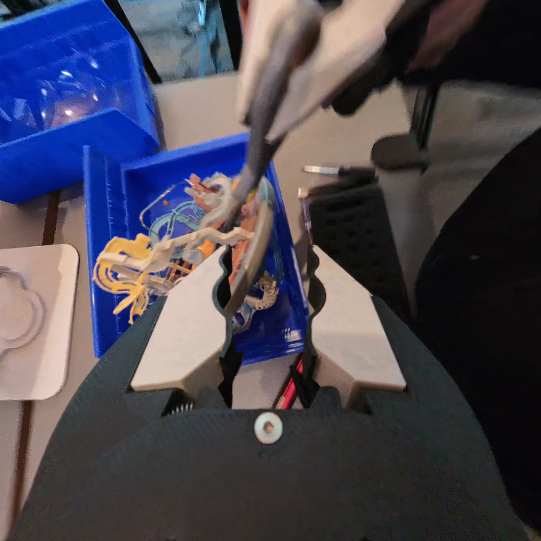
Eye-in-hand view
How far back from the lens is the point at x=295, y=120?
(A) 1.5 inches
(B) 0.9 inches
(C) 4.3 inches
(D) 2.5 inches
C
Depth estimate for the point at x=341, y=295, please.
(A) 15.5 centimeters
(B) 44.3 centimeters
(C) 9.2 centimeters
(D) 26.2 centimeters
C
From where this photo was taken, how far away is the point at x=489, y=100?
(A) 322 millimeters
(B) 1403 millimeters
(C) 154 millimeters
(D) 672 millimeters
B
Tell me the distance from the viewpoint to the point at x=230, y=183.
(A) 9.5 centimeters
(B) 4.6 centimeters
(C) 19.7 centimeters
C
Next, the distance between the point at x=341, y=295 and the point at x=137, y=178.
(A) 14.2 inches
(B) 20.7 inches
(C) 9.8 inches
A
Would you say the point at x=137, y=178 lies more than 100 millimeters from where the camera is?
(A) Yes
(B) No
A
